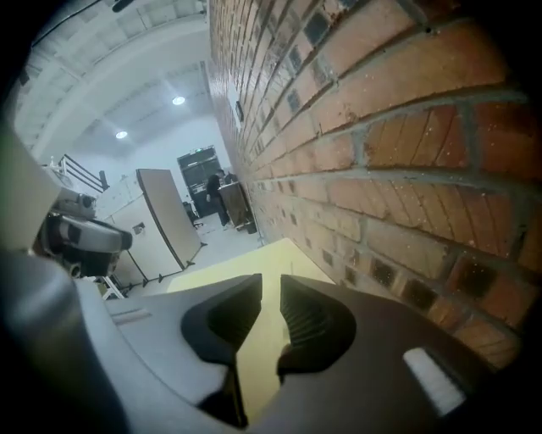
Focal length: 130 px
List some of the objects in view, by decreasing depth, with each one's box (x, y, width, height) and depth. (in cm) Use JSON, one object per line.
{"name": "wooden desk", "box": [218, 181, 30, 46], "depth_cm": 269.8}
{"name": "white partition panel", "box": [138, 169, 63, 97], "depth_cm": 177.7}

